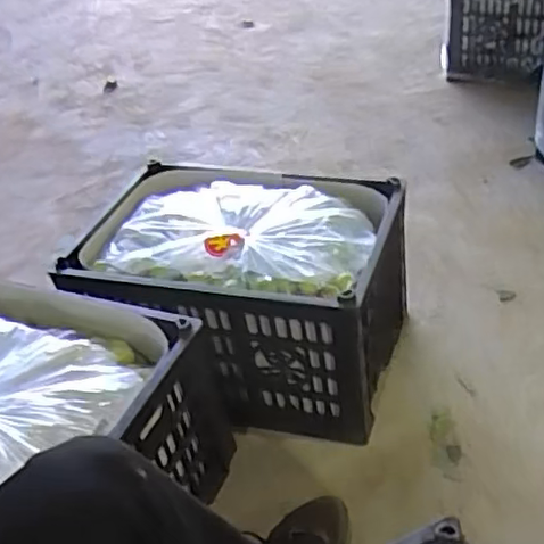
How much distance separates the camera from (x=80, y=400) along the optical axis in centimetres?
87.3

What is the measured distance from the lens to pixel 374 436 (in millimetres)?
1117

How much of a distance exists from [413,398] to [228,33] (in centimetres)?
200.3

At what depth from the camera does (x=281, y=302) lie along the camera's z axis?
38.38 inches

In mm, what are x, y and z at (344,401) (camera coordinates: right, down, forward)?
(113, 202, 1066)

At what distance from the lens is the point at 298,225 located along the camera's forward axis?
1.089 metres

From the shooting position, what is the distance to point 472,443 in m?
1.065

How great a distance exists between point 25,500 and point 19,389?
0.417 metres

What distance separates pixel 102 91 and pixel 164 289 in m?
1.674

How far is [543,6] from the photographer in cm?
187.7

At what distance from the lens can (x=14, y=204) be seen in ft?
6.350

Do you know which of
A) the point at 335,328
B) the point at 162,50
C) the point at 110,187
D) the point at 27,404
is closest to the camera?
the point at 27,404

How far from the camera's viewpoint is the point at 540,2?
6.146 feet

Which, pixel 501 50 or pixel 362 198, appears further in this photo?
pixel 501 50

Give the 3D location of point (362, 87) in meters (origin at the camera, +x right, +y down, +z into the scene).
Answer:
(0.290, -0.578, 2.229)

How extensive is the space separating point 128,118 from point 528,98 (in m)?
1.219

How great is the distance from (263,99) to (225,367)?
134.9 cm

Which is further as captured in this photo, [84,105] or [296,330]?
[84,105]

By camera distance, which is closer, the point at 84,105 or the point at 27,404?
the point at 27,404

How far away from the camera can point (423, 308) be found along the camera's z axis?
1338 millimetres

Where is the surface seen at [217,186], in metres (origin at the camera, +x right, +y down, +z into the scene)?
(-0.090, -0.145, 1.228)

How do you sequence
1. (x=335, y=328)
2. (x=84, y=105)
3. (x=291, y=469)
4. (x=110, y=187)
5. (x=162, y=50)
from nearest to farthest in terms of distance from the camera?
(x=335, y=328)
(x=291, y=469)
(x=110, y=187)
(x=84, y=105)
(x=162, y=50)

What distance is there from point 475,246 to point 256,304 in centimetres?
68.0
